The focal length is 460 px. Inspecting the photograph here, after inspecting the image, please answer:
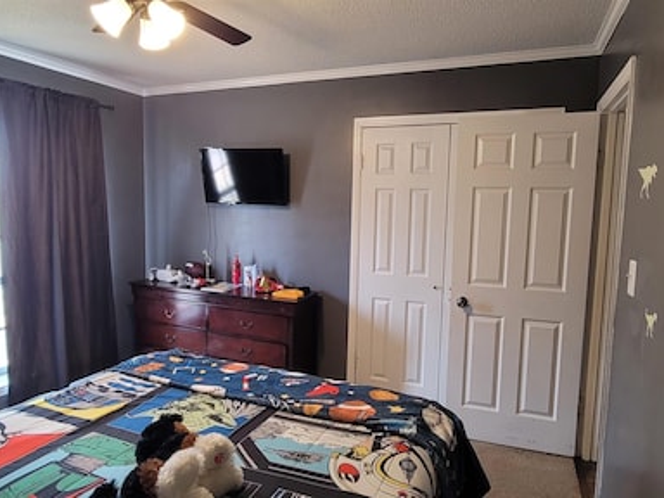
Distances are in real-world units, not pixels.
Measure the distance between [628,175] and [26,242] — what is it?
3.25 meters

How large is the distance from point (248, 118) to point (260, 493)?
2776 mm

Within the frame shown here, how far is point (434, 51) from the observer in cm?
273

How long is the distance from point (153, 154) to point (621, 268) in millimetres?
3412

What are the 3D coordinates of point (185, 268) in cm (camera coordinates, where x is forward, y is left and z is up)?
(364, 118, -16)

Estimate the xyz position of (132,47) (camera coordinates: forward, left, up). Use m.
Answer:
(2.73, 1.20, 1.21)

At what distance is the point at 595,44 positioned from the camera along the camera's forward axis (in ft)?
8.31

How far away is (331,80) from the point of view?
317cm

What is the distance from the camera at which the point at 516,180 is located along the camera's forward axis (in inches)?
103

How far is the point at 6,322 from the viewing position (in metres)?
2.77

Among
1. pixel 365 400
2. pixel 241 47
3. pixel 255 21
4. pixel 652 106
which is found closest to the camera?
pixel 652 106

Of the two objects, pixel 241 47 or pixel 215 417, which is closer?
pixel 215 417

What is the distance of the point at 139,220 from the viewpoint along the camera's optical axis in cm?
381

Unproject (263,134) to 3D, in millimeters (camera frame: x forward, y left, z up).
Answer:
(3391, 512, 856)

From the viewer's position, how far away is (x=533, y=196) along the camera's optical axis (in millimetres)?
2605

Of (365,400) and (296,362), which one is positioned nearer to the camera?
(365,400)

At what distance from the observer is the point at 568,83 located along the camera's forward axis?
2.68m

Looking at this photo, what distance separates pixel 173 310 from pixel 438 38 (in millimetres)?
2548

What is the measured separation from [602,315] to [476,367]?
76 cm

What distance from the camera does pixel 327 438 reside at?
155cm

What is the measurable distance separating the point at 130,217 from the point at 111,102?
0.89 m

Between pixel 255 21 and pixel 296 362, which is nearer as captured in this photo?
pixel 255 21

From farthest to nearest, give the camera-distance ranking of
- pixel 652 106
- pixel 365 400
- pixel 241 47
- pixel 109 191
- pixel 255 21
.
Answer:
1. pixel 109 191
2. pixel 241 47
3. pixel 255 21
4. pixel 365 400
5. pixel 652 106
